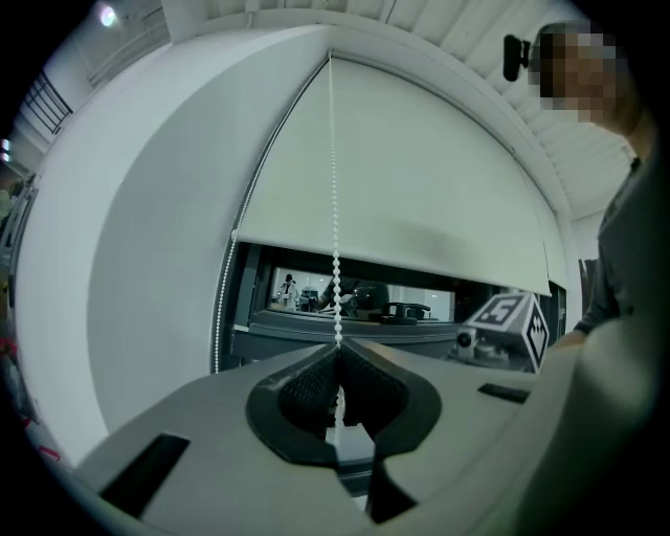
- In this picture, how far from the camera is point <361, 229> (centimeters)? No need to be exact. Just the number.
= 31
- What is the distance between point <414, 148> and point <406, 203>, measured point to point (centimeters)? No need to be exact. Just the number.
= 24
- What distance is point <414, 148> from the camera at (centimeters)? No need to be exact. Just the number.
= 39
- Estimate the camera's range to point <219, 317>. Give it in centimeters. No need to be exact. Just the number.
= 26
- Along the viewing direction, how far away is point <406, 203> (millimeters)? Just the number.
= 341
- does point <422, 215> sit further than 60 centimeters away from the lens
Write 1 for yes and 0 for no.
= 0
